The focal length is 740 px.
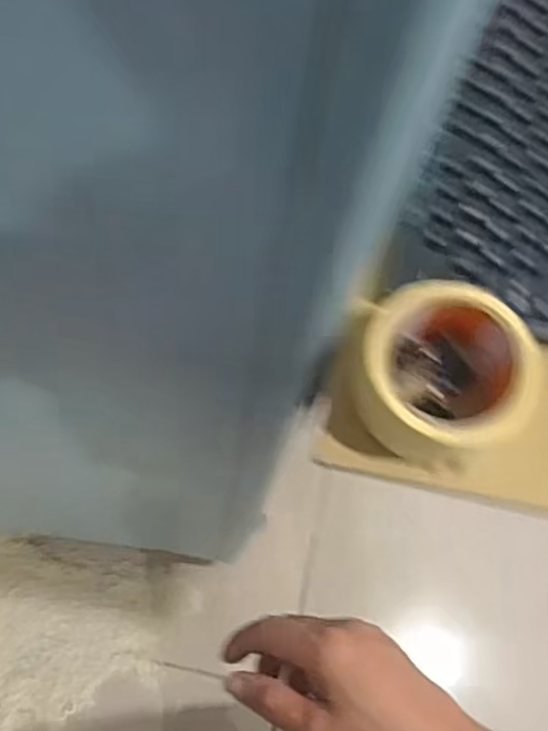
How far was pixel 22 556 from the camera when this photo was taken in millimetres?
1379

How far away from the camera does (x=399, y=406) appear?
1.370ft

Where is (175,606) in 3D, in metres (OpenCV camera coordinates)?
(-0.196, 0.479, 1.396)

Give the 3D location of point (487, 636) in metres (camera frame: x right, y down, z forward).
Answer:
(0.479, 0.615, 1.612)

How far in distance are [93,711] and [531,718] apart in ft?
3.09

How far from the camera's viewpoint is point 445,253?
0.49 metres

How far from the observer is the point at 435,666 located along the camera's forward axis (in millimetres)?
1658

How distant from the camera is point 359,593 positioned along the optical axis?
1685 millimetres

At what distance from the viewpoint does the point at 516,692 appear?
1.56m

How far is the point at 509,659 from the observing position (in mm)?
1573

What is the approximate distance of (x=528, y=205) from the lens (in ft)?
1.67

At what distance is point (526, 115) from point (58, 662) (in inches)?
48.38

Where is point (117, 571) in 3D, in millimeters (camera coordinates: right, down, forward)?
(-309, 410, 1405)

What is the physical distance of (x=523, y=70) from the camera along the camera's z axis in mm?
551

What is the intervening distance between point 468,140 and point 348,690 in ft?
1.18
